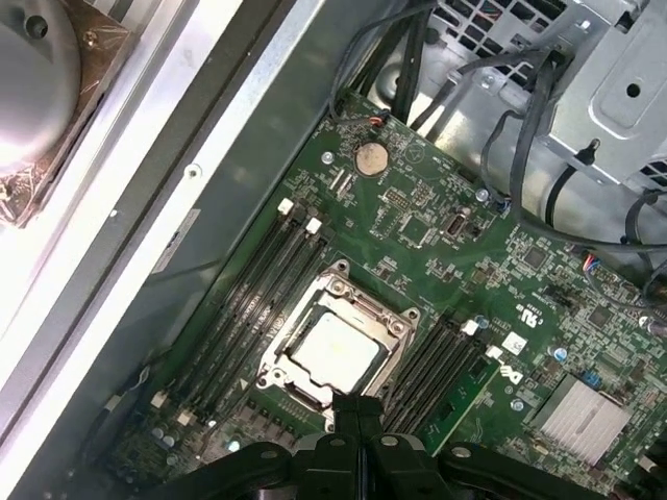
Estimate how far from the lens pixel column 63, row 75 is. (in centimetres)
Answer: 26.4
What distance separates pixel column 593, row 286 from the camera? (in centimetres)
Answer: 25.2
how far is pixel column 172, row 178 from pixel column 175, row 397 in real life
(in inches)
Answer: 7.7
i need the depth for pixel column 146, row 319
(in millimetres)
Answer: 194
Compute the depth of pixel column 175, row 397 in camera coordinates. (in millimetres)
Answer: 267
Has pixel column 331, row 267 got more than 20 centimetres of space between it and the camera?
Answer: yes
